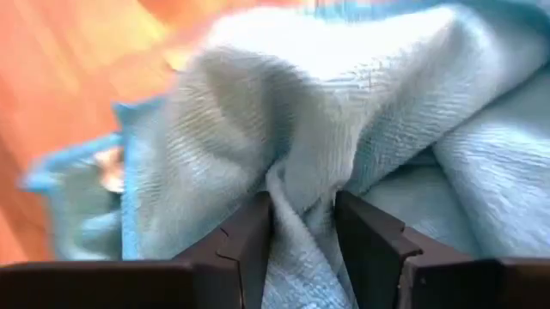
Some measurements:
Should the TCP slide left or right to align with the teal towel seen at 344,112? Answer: Looks like right.
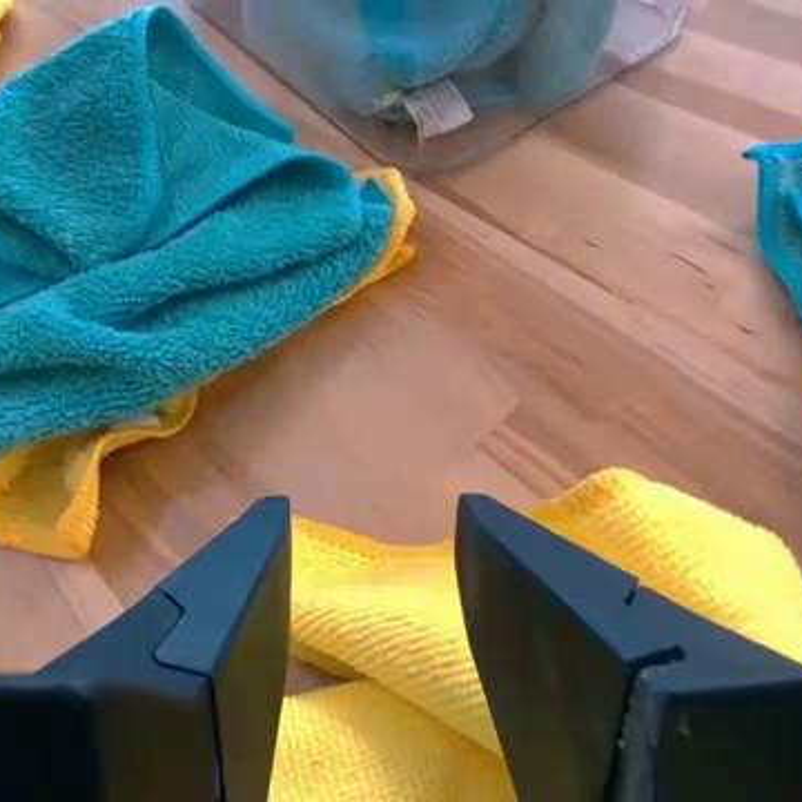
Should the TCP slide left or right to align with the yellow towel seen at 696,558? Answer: Looks like right.
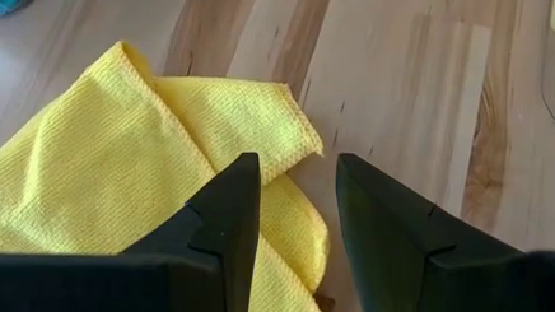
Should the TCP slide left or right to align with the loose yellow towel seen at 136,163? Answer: Looks like left.
